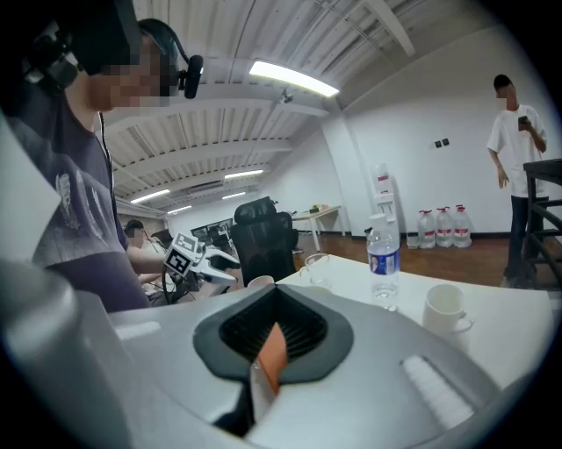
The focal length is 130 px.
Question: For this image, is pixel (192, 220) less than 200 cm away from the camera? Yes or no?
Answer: no

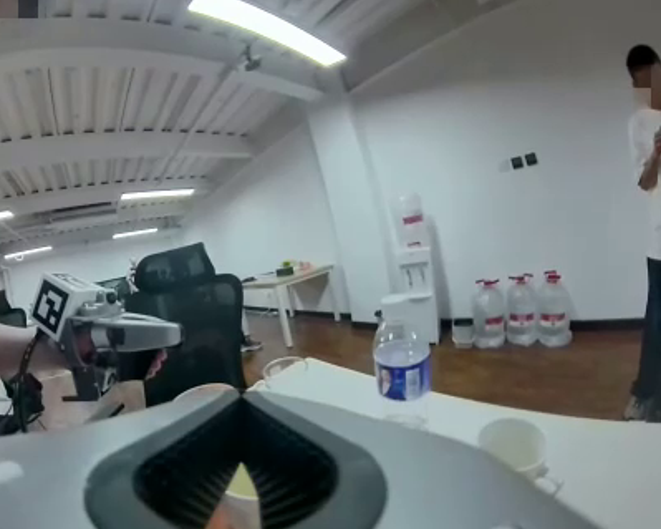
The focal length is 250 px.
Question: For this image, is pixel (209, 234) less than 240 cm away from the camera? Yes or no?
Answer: no

